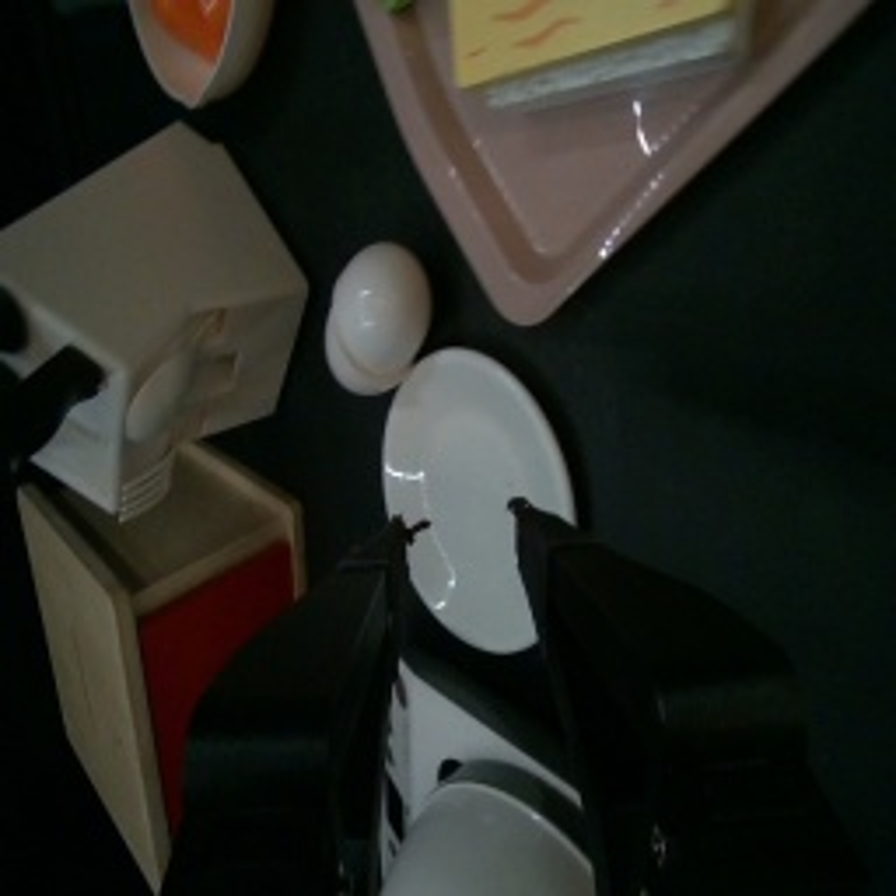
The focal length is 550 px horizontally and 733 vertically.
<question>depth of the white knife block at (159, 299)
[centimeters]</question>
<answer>23.0 centimeters</answer>
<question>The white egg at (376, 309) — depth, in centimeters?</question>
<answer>20.8 centimeters</answer>
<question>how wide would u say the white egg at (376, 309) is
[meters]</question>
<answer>0.041 meters</answer>
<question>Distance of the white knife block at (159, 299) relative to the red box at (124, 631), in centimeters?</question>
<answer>12.4 centimeters</answer>
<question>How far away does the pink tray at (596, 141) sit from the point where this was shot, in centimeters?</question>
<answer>17.1 centimeters</answer>
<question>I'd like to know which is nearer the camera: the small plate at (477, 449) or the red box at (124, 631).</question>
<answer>the small plate</answer>
